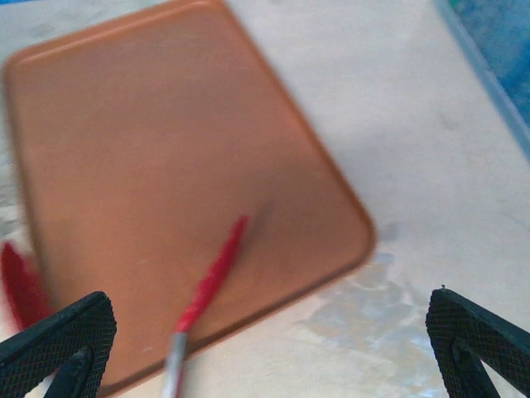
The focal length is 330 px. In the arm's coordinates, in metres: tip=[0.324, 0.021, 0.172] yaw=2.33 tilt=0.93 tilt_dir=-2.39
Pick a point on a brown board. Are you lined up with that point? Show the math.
Brown board: at (157, 132)
Spot straight below the gripper: (272, 335)
Gap right in the image ≈ -0.112 m
Gap up in the image ≈ 0.187 m
Image right, in the arm's axes = (cos(yaw), sin(yaw)) = (cos(2.33), sin(2.33)) = (-0.688, 0.725)
Image up, in the arm's axes = (-sin(yaw), cos(yaw)) = (-0.725, -0.688)
Move = gap right × image right + gap up × image up = -0.112 × (-0.688, 0.725) + 0.187 × (-0.725, -0.688) = (-0.059, -0.210) m
Goal = tip + move = (0.324, 0.021) + (-0.059, -0.210) = (0.265, -0.189) m
Length of the move = √((-0.059)² + (-0.210)²) = 0.218 m
Lined up (within 0.02 m)? 0.218 ≥ 0.02, so no
